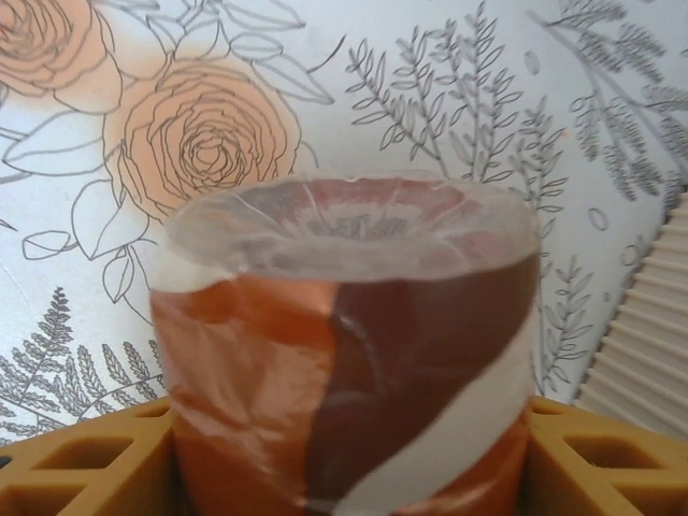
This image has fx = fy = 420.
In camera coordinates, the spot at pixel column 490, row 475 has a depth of 6.0 cm.
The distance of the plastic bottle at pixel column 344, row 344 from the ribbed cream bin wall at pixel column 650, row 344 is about 10.5 cm.
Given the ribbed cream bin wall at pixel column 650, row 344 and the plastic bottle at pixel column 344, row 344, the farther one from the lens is the ribbed cream bin wall.
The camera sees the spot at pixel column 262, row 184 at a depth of 9.8 cm.
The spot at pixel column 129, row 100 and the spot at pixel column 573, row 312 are 12.8 cm apart.
